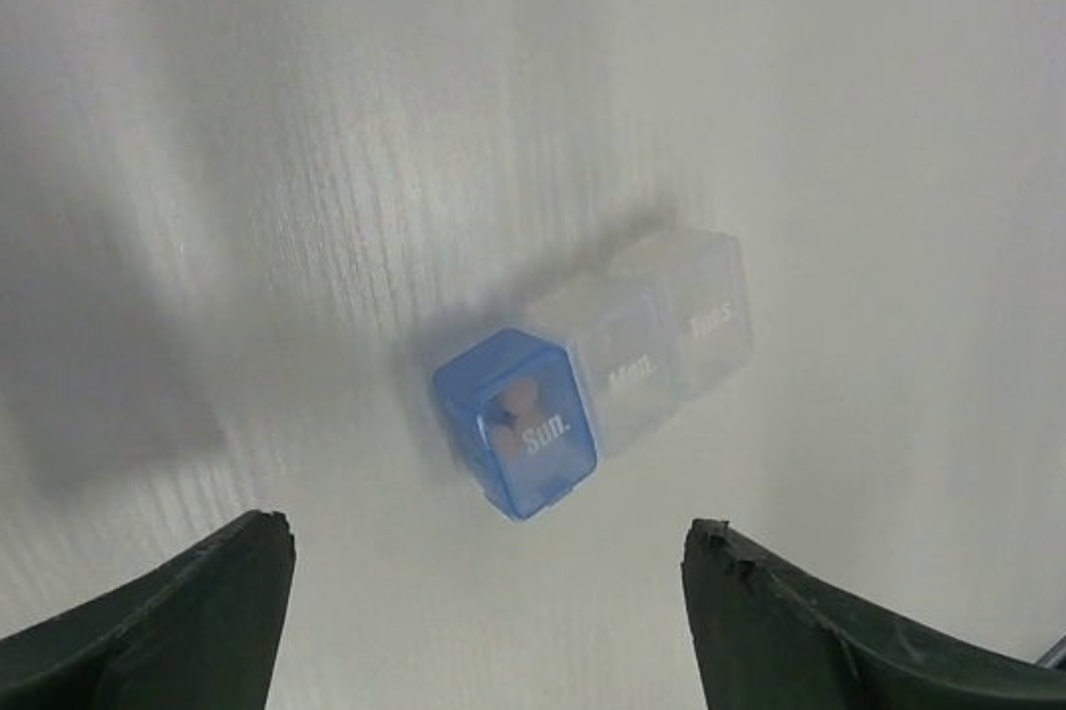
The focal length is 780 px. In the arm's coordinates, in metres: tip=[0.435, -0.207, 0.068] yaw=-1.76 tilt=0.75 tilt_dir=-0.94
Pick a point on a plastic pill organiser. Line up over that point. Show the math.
Plastic pill organiser: pixel (613, 353)
Spot straight below the gripper: (381, 455)
Offset right in the picture ≈ 0.053 m
Offset up in the picture ≈ 0.023 m
Picture right, in the arm's axes = (cos(yaw), sin(yaw)) = (cos(-1.76), sin(-1.76)) = (-0.188, -0.982)
Picture up, in the arm's axes = (-sin(yaw), cos(yaw)) = (0.982, -0.188)
Move = offset right × picture right + offset up × picture up = 0.053 × (-0.188, -0.982) + 0.023 × (0.982, -0.188) = (0.013, -0.056) m
Goal = tip + move = (0.435, -0.207) + (0.013, -0.056) = (0.448, -0.263) m
Length of the move = √(0.013² + (-0.056)²) = 0.057 m
Lined up already (within 0.02 m)? 0.057 ≥ 0.02, so no
